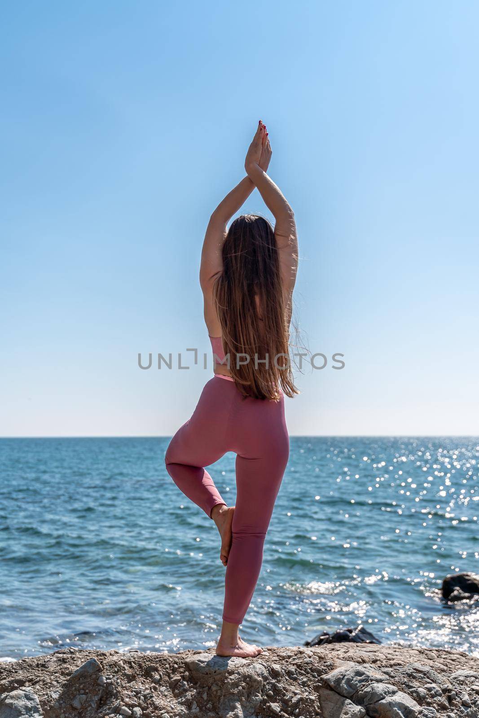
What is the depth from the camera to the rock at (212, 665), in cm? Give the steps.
Edges: (186, 667), (247, 660)
Actual size across the view: about 29.3 cm
Size in pixels = sqrt((247 - 186)^2 + (667 - 660)^2) = 61 px
Focal length: about 560 px
Depth = focal length * actual size / size in pixels = 560 * 29.3 / 61 = 269.0 cm
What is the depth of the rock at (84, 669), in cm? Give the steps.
Edges: (70, 677), (100, 664)
Actual size across the view: about 15.3 cm
Size in pixels = sqrt((100 - 70)^2 + (677 - 664)^2) = 33 px
Depth = focal length * actual size / size in pixels = 560 * 15.3 / 33 = 259.6 cm
